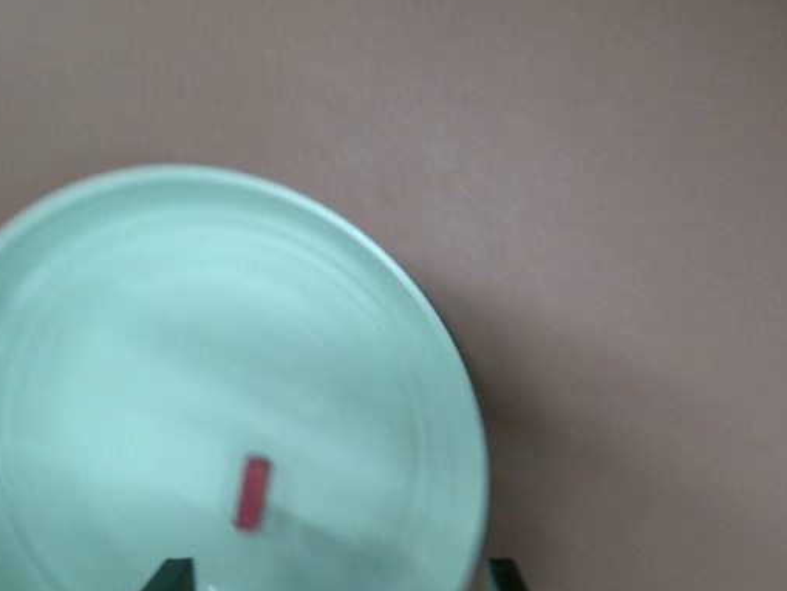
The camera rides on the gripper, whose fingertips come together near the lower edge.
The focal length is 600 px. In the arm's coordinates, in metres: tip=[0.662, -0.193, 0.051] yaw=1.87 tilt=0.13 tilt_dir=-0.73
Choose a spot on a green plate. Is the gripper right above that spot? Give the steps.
Green plate: pixel (64, 285)
Spot straight below the gripper: (363, 507)
Offset right in the picture ≈ -0.102 m
Offset up in the picture ≈ 0.081 m
Picture right, in the arm's axes = (cos(yaw), sin(yaw)) = (cos(1.87), sin(1.87)) = (-0.295, 0.956)
Picture up, in the arm's axes = (-sin(yaw), cos(yaw)) = (-0.956, -0.295)
Move = offset right * picture right + offset up * picture up = -0.102 * (-0.295, 0.956) + 0.081 * (-0.956, -0.295) = (-0.047, -0.121) m
Target = tip + move = (0.662, -0.193) + (-0.047, -0.121) = (0.615, -0.314) m
Length of the move = sqrt((-0.047)^2 + (-0.121)^2) = 0.130 m
Lined up (within 0.02 m)? 0.130 >= 0.02, so no
